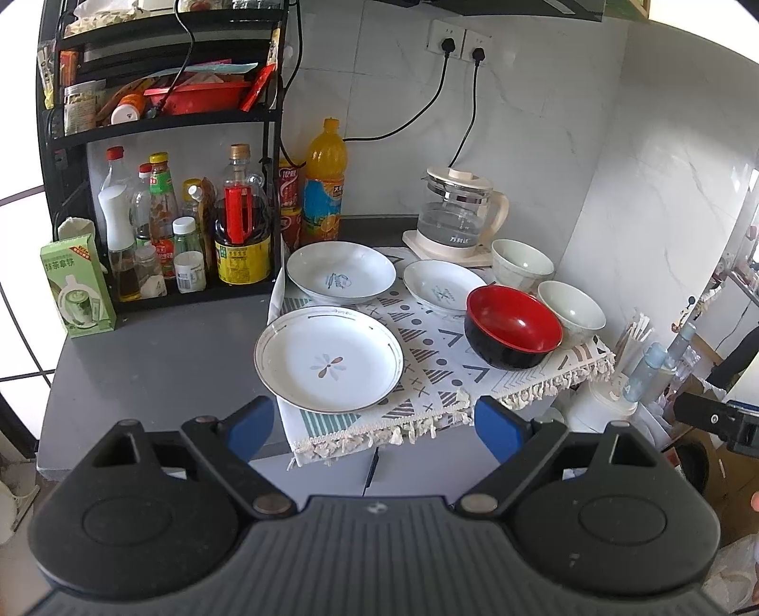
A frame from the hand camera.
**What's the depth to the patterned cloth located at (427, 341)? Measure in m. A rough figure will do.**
0.57 m.

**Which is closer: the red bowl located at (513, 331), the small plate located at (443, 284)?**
Should be the red bowl.

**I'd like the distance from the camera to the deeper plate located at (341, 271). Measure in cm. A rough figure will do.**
That's 69 cm.

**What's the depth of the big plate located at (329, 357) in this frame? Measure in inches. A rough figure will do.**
20 in from the camera.

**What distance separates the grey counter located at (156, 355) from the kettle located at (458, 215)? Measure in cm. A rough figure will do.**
My estimate is 62 cm.

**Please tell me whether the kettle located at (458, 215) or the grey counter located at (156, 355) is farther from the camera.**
My answer is the kettle.

